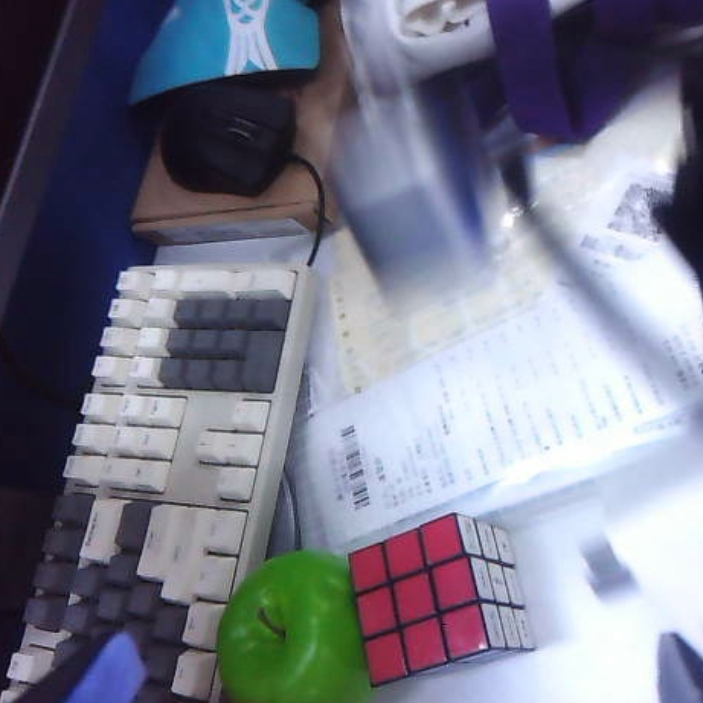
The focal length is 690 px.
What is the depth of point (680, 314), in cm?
33.2
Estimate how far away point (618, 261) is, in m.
0.354
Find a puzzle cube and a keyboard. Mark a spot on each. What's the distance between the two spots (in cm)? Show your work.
Puzzle cube: at (436, 587), depth ≈ 29.3 cm
Keyboard: at (162, 514), depth ≈ 39.0 cm
Difference across the image ≈ 15.7 cm
Depth difference = 39.0 - 29.3 = 9.7 cm
Total distance = √(difference across the image² + depth difference²) = √(15.7² + 9.7²) = 18.5 cm
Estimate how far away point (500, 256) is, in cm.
38.6
